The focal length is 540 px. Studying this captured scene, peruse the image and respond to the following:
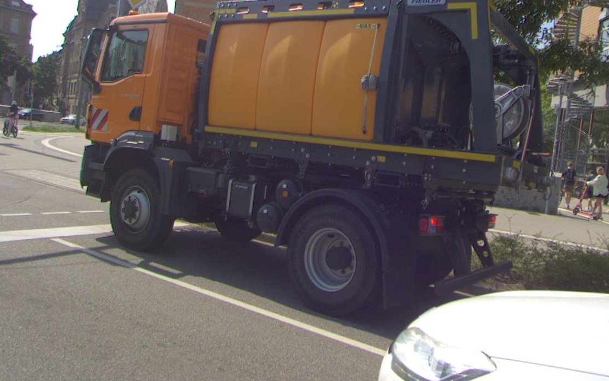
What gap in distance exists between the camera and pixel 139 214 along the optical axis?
6940 millimetres

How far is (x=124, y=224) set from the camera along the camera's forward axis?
7206 mm

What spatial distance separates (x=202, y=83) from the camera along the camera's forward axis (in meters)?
6.33

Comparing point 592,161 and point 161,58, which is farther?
point 592,161

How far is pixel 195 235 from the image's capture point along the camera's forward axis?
882 centimetres

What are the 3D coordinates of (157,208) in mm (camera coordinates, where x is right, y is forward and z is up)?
(-1824, 6849, -211)

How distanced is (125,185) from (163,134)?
0.92m

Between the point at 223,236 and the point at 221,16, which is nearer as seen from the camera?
the point at 221,16

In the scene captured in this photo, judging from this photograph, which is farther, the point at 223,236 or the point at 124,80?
the point at 223,236

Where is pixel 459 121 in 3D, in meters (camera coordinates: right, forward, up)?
(1.99, 6.83, 0.85)

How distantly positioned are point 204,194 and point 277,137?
1.41m

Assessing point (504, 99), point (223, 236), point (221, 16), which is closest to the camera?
point (504, 99)

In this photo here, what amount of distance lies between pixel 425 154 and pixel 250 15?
263 centimetres

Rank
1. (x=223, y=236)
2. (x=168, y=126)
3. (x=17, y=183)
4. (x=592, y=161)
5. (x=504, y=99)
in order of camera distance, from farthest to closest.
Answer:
(x=592, y=161) → (x=17, y=183) → (x=223, y=236) → (x=168, y=126) → (x=504, y=99)

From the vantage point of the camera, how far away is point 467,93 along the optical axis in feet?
22.2

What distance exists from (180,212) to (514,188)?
393cm

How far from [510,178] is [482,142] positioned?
2.14 m

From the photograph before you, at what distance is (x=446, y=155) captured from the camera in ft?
15.2

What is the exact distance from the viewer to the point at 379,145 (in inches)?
197

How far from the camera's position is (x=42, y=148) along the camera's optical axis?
2194 cm

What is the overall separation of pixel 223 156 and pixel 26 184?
684 centimetres

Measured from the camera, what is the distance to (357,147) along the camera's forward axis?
5.15 metres

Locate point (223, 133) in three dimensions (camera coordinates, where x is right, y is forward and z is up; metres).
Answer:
(-0.92, 6.16, 0.63)
